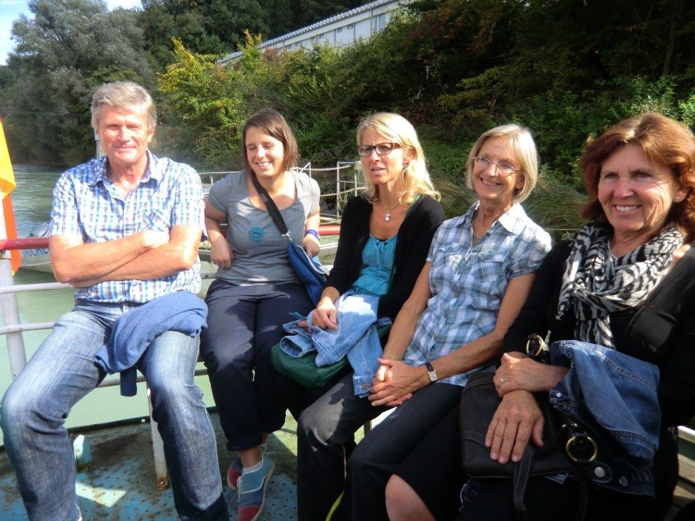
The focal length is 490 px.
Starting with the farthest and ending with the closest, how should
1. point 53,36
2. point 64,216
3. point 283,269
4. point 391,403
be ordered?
point 53,36
point 283,269
point 64,216
point 391,403

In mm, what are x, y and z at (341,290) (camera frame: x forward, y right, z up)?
(2096, -25, -126)

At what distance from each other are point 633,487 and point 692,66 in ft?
31.1

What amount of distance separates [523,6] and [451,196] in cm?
602

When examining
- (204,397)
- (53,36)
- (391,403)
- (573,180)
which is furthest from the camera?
(53,36)

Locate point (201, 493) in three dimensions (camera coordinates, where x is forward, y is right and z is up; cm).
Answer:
(163, -49, -77)

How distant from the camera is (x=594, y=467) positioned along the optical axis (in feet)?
3.88

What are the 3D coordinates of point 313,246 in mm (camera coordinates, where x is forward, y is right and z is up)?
(2342, -160, 66)

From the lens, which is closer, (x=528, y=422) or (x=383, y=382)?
(x=528, y=422)

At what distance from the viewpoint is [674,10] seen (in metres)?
8.39

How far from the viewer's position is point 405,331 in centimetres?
186

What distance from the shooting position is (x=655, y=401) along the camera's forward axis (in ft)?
4.00

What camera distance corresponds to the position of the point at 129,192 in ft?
6.76

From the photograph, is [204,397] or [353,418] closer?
[353,418]

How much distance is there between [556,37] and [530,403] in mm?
11326

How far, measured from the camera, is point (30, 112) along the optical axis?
3562 cm

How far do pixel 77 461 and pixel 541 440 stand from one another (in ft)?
6.40

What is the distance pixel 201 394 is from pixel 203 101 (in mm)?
24635

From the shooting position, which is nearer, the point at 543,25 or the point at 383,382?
the point at 383,382

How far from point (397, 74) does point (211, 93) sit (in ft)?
40.0

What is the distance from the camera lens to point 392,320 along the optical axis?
1954 mm

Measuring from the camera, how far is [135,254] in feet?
6.25

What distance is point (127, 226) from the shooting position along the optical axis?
2.01m
